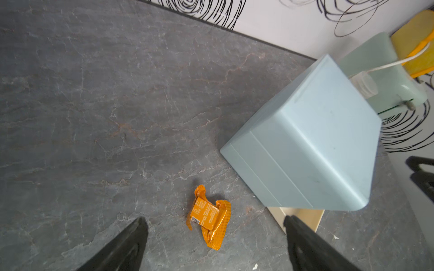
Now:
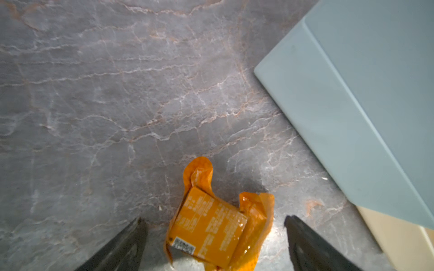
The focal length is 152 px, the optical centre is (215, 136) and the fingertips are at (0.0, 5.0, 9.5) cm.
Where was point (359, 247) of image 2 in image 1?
[274, 231]
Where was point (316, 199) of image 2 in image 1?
[250, 206]
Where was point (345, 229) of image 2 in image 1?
[266, 221]
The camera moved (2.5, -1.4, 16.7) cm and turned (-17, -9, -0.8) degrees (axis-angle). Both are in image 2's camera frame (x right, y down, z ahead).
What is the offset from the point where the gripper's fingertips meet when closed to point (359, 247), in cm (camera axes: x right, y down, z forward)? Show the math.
Match in image 1: (274, 231)
Lens distortion: small
Without the rotation = (274, 231) rotated by (17, 9, 0.8) degrees = (293, 182)
Parallax in x = 293 - 359 = -66 px
Pixels from centre = 293 - 215 = 78 px
Depth = (focal length * move right - pixels from centre * move ahead) / parallax = (152 * 2.5 - 78 * 16.7) / (-66) = (380 - 1302.6) / (-66) = -922.6 / (-66) = 14.0 cm
Right of the camera ~ 13.4 cm
Down from the camera ~ 9.6 cm
Offset = (right, down, depth) - fingertips = (13.4, 9.6, 14.0) - (0.0, 5.0, 9.5) = (13.4, 4.6, 4.5) cm
Would closing now pinch that exact spot? no
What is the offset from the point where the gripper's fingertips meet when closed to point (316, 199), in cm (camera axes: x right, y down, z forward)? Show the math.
Match in image 1: (250, 206)
Lens distortion: small
Without the rotation = (250, 206) rotated by (17, 9, 0.8) degrees = (271, 159)
Parallax in x = 271 - 316 = -45 px
Pixels from centre = 271 - 215 = 56 px
Depth = (focal length * move right - pixels from centre * move ahead) / parallax = (152 * 2.5 - 56 * 16.7) / (-45) = (380 - 935.2) / (-45) = -555.2 / (-45) = 12.3 cm
Right of the camera ~ 8.2 cm
Down from the camera ~ 4.7 cm
Offset = (right, down, depth) - fingertips = (8.2, 4.7, 12.3) - (0.0, 5.0, 9.5) = (8.2, -0.3, 2.8) cm
Would closing now pinch that exact spot? no
